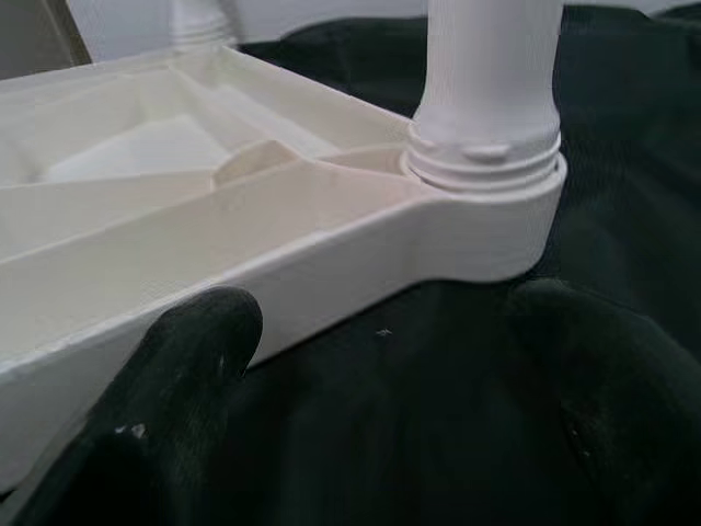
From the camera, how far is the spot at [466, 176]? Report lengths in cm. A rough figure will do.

13 cm

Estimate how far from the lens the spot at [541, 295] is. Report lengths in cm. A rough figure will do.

9 cm

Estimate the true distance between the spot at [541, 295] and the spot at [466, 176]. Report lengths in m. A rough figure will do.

0.05 m

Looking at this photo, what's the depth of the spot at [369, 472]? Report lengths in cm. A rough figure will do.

10 cm

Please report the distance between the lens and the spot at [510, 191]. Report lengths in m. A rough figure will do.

0.13 m

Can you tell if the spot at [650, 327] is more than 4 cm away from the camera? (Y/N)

Y

